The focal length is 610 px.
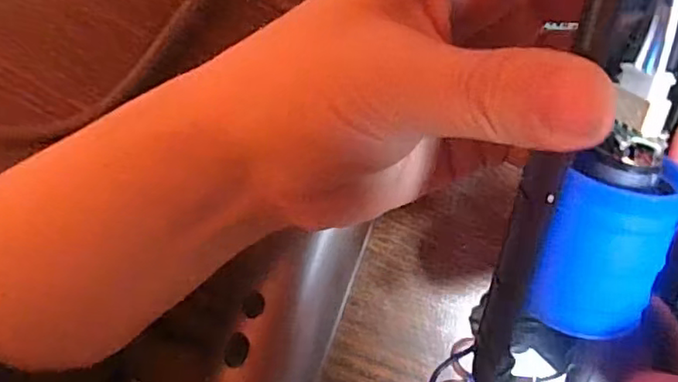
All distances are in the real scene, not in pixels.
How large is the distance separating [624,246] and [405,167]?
65 mm

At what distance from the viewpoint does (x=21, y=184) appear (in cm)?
19.0

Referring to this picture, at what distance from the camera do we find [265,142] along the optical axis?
5.91 inches

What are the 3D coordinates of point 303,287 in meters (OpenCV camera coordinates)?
(-0.011, 0.033, 0.216)

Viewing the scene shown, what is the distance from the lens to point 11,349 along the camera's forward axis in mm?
199

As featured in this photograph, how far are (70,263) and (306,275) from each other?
7.0 centimetres

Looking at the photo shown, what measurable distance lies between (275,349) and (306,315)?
0.01 m

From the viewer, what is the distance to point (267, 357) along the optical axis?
0.709 ft

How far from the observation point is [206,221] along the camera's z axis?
180mm

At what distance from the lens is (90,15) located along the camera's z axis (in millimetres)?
251

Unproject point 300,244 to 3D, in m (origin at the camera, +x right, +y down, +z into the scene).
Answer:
(-0.011, 0.018, 0.216)

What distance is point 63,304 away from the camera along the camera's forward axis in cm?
20.0

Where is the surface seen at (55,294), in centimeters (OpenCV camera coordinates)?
(-8.1, 3.0, 19.7)

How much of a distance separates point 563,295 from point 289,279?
0.372 feet

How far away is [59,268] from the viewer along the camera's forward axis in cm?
19.4

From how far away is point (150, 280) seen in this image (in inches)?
7.97
